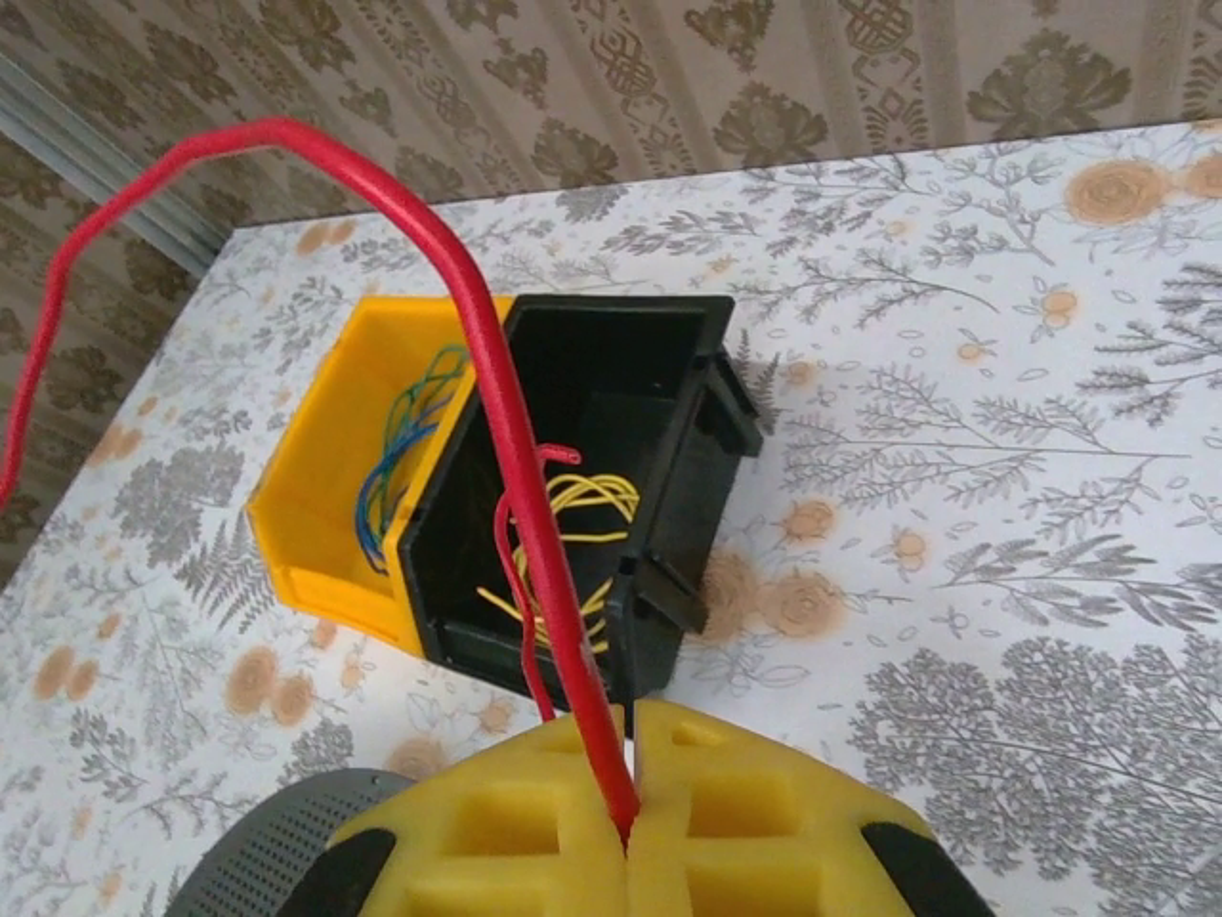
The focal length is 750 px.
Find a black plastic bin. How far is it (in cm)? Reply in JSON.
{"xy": [631, 383], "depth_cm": 40.1}
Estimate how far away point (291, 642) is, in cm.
44.6
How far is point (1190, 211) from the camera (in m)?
0.324
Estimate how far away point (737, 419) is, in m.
0.330
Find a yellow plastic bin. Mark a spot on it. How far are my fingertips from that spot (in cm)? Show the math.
Where the fingertips would meet: pixel (625, 742), depth ≈ 9.3 cm
Yellow plastic bin: pixel (302, 501), depth ≈ 41.6 cm
Ahead = object depth - fingertip depth = 41.6 - 9.3 = 32.3 cm
Right of the fingertips ≈ -17.7 cm
Down from the fingertips ≈ -1.1 cm
Distance = √(ahead² + right² + down²) = √(32.3² + (-17.7)² + (-1.1)²) = 36.8 cm
